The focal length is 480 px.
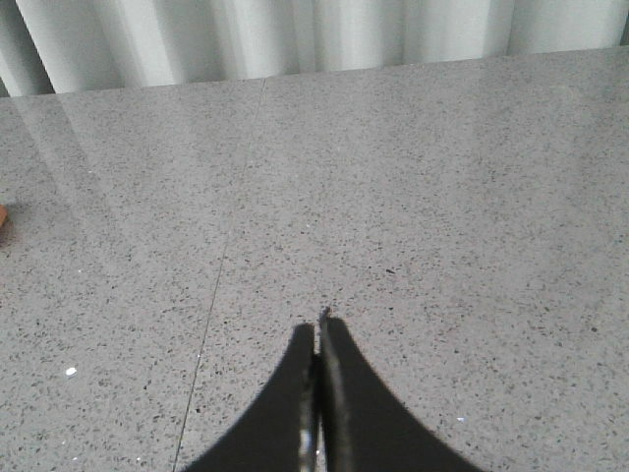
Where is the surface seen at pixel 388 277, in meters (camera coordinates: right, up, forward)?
(0.054, -0.037, 0.338)

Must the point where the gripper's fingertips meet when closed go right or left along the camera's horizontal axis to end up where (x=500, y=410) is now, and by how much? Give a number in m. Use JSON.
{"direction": "right", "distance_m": 0.097}

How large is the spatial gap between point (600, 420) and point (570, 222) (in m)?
0.160

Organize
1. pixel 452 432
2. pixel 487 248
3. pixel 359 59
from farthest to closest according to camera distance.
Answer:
pixel 359 59, pixel 487 248, pixel 452 432

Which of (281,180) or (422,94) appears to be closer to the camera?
(281,180)

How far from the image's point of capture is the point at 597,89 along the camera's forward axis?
521mm

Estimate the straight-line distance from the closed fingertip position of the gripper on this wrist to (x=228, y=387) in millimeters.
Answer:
186

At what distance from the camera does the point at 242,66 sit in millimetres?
636

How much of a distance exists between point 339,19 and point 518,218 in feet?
1.160

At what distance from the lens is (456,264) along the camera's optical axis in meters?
0.343

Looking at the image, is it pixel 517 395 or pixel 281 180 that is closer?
pixel 517 395

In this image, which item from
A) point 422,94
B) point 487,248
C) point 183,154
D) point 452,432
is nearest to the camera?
point 452,432

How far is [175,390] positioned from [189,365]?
1.8 cm

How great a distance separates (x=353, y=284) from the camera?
1.103 feet

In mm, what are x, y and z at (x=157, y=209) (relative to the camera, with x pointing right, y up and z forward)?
(-135, 13, 426)

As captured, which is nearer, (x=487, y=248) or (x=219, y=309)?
(x=219, y=309)

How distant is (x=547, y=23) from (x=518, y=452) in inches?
21.52

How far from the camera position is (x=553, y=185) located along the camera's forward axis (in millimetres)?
402

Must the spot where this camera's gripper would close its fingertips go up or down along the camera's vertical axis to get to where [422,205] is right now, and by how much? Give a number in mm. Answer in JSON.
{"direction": "up", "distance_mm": 48}

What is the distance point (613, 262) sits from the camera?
0.331 metres

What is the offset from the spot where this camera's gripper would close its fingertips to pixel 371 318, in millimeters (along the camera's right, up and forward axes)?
(35, -28, 196)

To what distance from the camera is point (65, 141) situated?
0.541 metres

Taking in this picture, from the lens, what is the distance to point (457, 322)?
304mm

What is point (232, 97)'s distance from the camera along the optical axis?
0.591 m

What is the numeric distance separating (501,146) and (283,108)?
0.241 metres

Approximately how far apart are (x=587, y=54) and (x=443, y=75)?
0.585 feet

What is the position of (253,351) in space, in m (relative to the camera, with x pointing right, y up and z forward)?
(-0.036, -0.079, 0.301)
